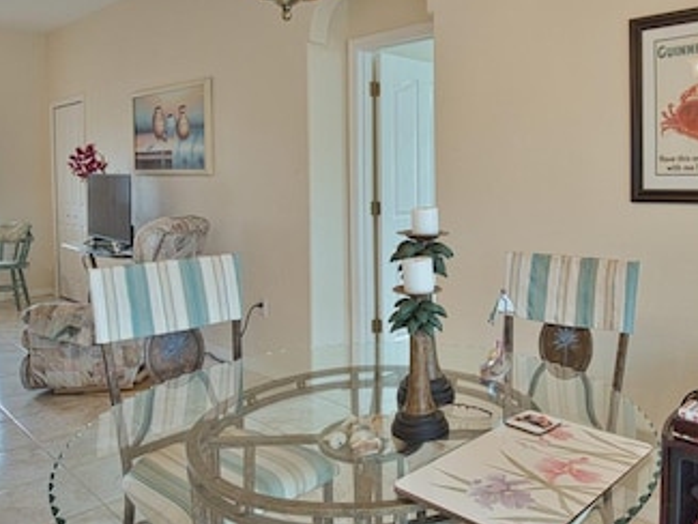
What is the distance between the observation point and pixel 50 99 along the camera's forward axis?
23.3 feet

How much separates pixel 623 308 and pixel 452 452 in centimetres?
88

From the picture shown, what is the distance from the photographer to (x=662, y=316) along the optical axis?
2159mm

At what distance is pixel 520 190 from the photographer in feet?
8.38

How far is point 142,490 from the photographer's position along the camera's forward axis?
1.67 metres

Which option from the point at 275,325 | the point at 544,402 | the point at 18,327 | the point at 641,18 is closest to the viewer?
the point at 544,402

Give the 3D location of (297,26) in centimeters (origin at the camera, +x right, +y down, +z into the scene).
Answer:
(-29, -139, 370)

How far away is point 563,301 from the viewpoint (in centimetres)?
208

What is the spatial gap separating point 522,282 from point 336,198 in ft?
6.27

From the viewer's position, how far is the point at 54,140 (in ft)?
23.3

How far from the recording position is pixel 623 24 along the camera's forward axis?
83.0 inches

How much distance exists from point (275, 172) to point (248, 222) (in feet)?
1.52

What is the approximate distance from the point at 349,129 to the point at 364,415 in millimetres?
2487

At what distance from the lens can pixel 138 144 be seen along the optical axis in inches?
216

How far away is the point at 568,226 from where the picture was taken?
240cm

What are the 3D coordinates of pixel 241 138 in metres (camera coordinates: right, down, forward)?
(-0.69, -0.83, 4.31)

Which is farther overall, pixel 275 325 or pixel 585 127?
pixel 275 325

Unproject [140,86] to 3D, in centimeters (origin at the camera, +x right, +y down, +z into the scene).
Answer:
(-167, -145, 539)

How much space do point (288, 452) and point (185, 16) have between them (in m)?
3.97

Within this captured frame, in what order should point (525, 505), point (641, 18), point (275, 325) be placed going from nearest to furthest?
1. point (525, 505)
2. point (641, 18)
3. point (275, 325)

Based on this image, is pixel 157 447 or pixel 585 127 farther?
pixel 585 127

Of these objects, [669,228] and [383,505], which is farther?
[669,228]

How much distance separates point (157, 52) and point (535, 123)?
11.9 feet
